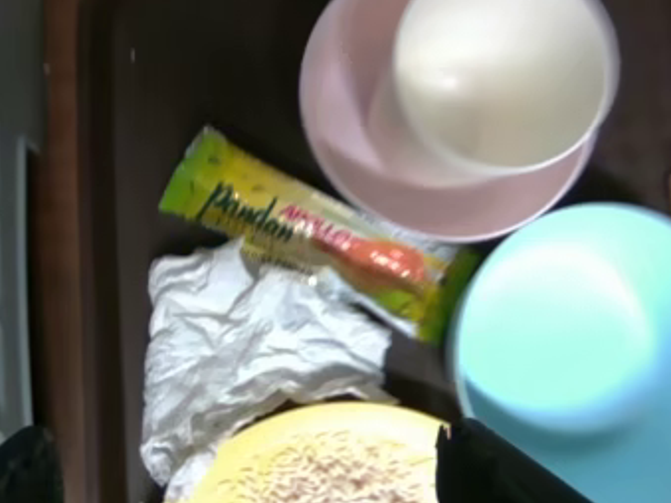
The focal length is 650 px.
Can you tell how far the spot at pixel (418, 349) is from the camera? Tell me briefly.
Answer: Seen from the camera, the spot at pixel (418, 349) lies at a depth of 29.7 centimeters.
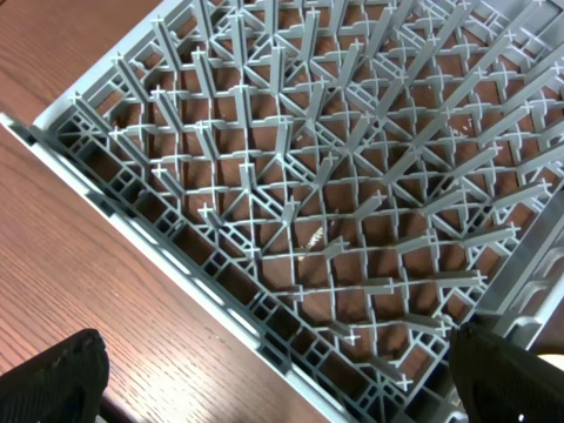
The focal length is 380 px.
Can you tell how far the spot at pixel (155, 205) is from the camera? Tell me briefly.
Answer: Seen from the camera, the spot at pixel (155, 205) lies at a depth of 40.1 centimeters.
